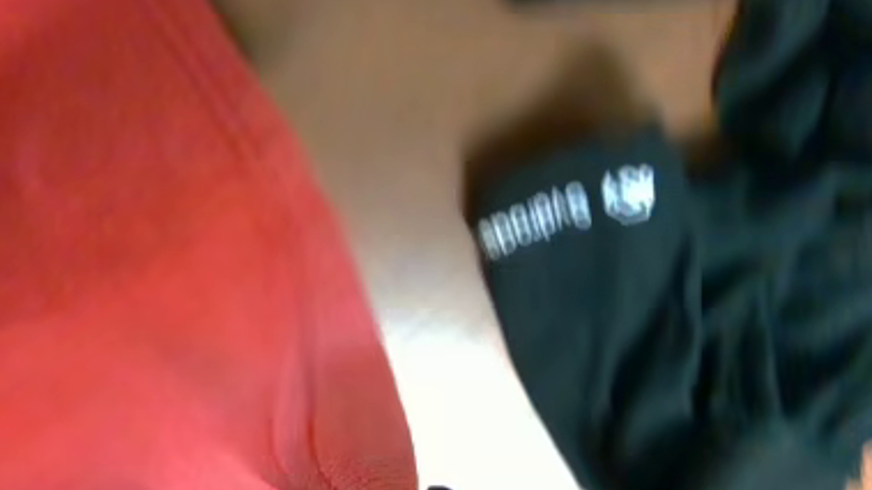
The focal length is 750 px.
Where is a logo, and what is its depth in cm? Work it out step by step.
Position in the image: (629, 192)
Edges: (626, 166), (632, 223)
Span in the image = √((632 - 626)² + (223 - 166)²) = 57 px
True span ≈ 2.2 cm
Distance from the camera = focal length · true span / span in the image = 750 · 2.2 / 57 = 28.9 cm
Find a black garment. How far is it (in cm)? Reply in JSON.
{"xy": [721, 325], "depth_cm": 31.5}
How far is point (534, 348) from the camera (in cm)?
31.5
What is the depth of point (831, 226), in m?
0.292
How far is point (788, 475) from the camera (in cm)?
32.7
